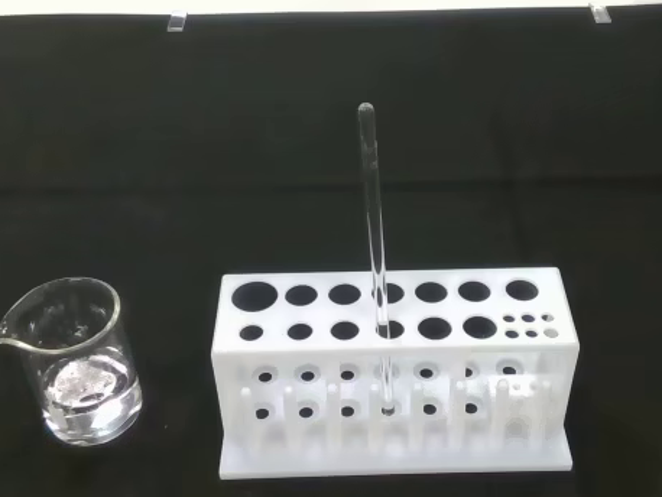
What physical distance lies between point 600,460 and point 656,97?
1.503ft

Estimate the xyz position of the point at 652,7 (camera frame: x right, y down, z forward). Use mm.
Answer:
(382, -287, 1038)

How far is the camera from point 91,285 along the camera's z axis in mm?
584

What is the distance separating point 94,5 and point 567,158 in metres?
2.012

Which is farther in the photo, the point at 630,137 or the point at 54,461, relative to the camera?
the point at 630,137

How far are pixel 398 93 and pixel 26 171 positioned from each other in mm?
370

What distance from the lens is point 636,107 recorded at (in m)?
0.881

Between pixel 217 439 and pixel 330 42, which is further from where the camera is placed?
pixel 330 42

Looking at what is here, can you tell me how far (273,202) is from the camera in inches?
31.00

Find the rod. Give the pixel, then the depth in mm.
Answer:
(375,226), 507 mm

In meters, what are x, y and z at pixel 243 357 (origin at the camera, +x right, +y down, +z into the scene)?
(-0.054, 0.067, 0.547)

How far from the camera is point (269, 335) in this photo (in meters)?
0.552

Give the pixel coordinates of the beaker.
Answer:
[75,359]

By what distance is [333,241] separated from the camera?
74.7 cm

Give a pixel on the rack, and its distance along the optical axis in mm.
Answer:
[395,372], 560 mm

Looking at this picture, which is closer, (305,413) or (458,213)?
(305,413)

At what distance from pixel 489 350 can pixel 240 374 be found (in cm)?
15.6

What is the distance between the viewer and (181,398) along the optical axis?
2.071 ft

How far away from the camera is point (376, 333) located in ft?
1.808

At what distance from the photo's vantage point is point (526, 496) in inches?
22.11
